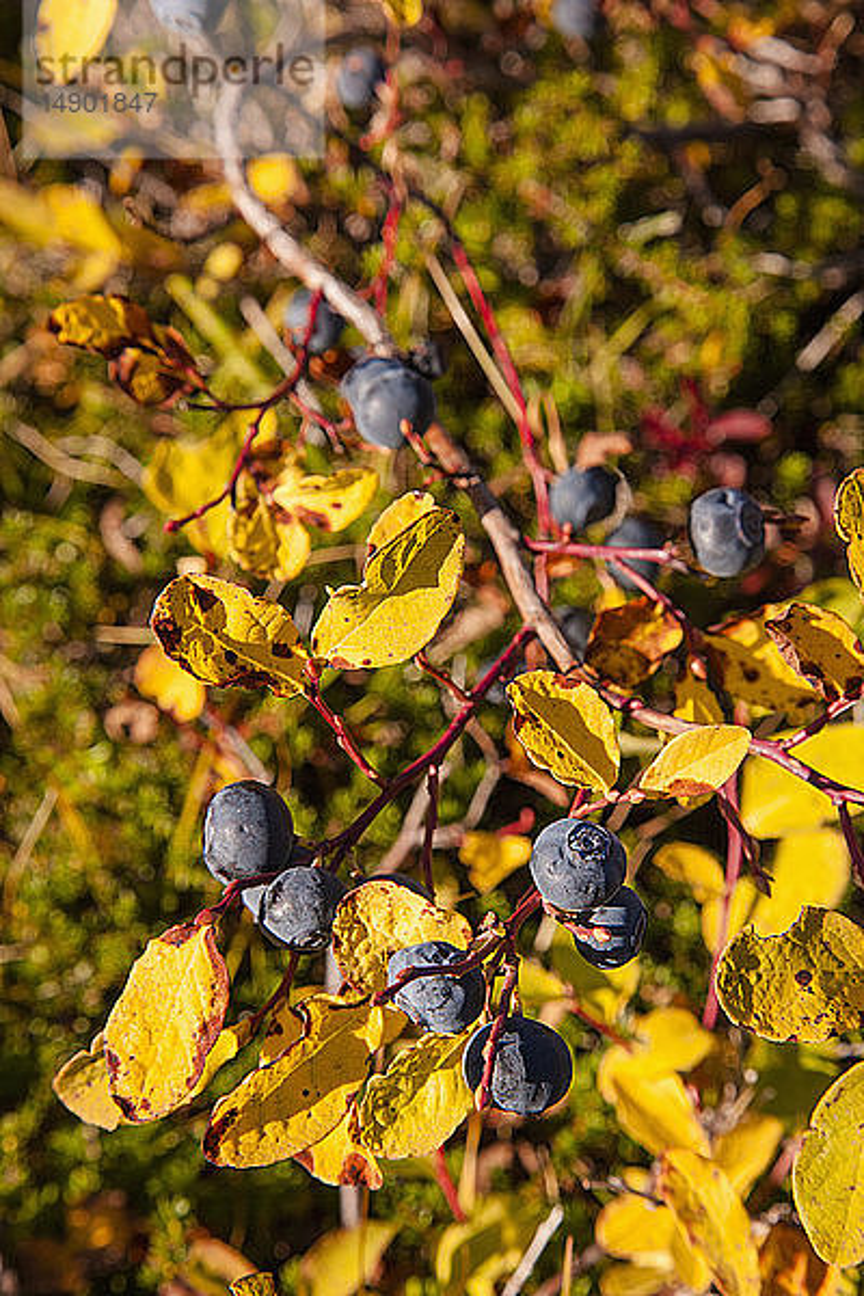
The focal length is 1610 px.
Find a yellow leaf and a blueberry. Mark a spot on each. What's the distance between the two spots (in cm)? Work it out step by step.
Yellow leaf: at (167, 1022), depth ≈ 13.3 cm
Blueberry: at (521, 1065), depth ≈ 13.4 cm
Difference in the image plane ≈ 3.0 cm
Depth difference = 13.4 − 13.3 = 0.1 cm
Distance = √(difference in the image plane² + depth difference²) = √(3.0² + 0.1²) = 3.0 cm
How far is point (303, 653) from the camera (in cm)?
13.9
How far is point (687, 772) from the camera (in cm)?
13.3
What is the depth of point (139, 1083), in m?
0.132
